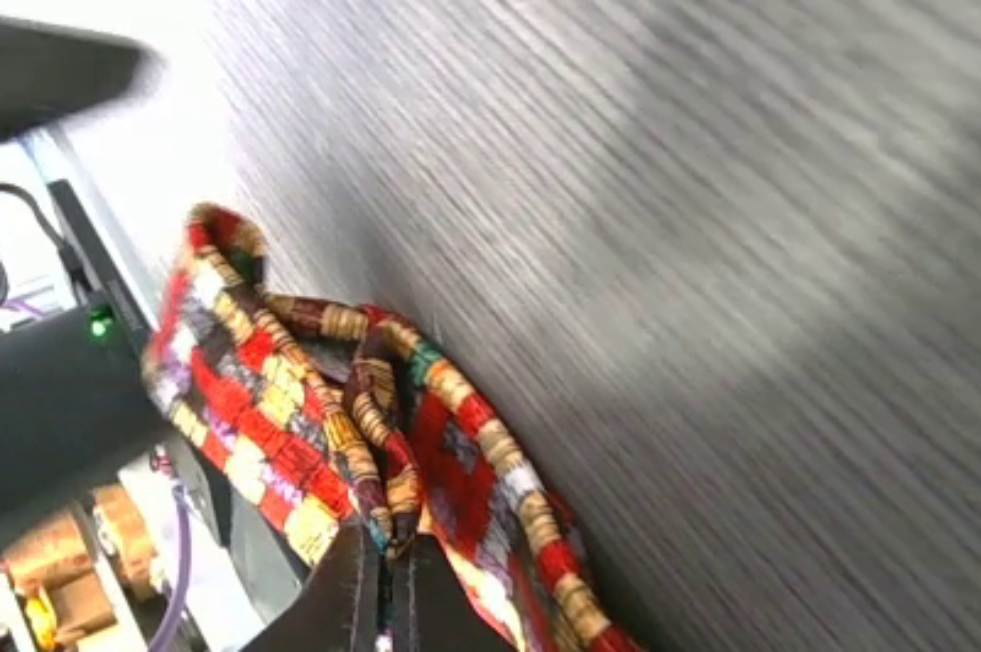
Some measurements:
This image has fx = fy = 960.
1. What's the left-right separation from the fingertips to the fabric @ (x=322, y=395)? Tell me briefly.
Probably 1.0 centimetres left.
2. Tell me the distance between the camera and the fabric @ (x=322, y=395). Tell me briefly.
14.3 centimetres.
